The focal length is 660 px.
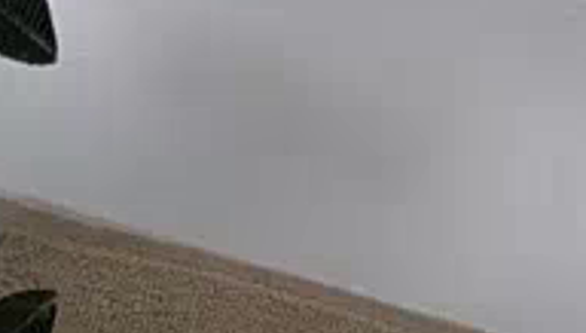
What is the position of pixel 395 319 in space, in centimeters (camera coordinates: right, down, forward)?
(3.7, 5.5, 23.8)

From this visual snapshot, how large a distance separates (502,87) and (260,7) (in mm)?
111

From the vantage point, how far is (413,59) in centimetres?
28.3

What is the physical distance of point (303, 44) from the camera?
0.27 metres

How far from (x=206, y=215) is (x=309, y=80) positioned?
2.79 inches

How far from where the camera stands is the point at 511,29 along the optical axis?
305 millimetres

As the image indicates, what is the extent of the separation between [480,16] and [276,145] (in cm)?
12.2

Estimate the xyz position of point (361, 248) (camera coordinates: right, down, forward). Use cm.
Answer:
(2.5, 3.0, 24.4)

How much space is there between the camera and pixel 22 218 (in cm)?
21.5

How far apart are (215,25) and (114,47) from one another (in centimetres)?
4.0

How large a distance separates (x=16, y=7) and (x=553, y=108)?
9.16 inches

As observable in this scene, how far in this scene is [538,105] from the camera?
0.29 metres

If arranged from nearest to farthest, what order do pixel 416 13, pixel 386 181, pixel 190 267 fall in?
1. pixel 190 267
2. pixel 386 181
3. pixel 416 13

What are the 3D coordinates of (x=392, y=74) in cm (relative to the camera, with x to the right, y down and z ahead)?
(4.2, -3.8, 27.7)

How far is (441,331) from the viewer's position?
24.1 cm

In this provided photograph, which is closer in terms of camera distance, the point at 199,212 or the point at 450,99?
the point at 199,212

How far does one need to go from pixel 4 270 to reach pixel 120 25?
9.9cm

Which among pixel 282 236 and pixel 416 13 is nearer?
pixel 282 236

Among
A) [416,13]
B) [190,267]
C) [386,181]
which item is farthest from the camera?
[416,13]

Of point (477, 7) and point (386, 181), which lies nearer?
point (386, 181)

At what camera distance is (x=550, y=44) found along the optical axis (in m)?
0.31

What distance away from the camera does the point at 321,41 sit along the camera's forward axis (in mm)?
273

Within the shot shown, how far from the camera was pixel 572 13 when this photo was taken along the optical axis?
319 mm
